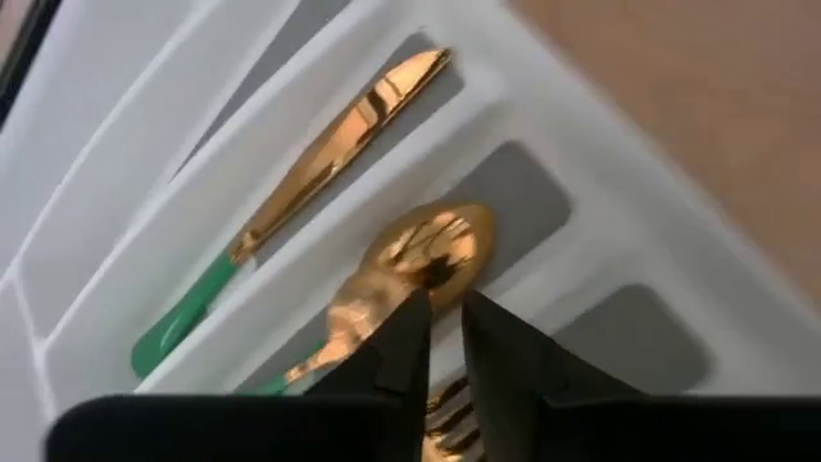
In the wrist view, how should the gripper be shifted to sit in line with the spoon at pixel (430, 244)? Report lengths in cm. Answer: left by 0.5 and up by 0.7
relative position of the knife at pixel (332, 141) wrt fingertips in gripper coords
Report lengths in cm. Answer: left by 4.3, up by 3.4 and forward by 7.1
Guess how far the spoon at pixel (430, 244) is from the lens. Report lengths in cm. Just the number. Answer: 13.4
